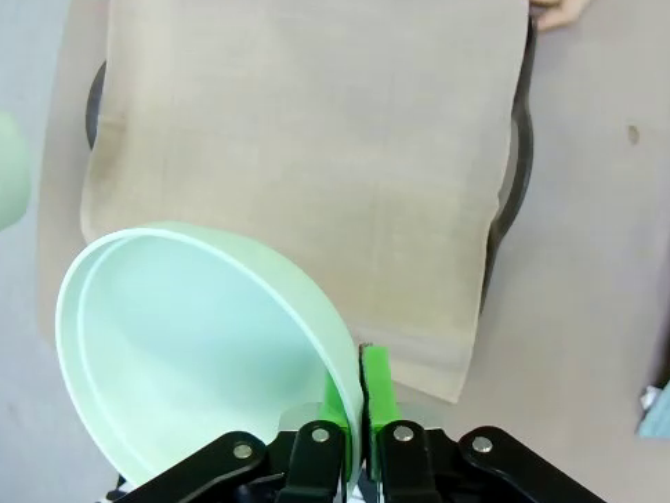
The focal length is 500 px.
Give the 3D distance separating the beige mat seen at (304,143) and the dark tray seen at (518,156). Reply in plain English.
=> I get 7.1 inches.
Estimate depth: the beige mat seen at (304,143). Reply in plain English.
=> About 16.9 inches from the camera.
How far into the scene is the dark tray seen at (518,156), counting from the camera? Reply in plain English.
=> The dark tray seen at (518,156) sits about 14.2 inches away.
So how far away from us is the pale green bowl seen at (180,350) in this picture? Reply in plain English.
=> It's 6.8 inches away.
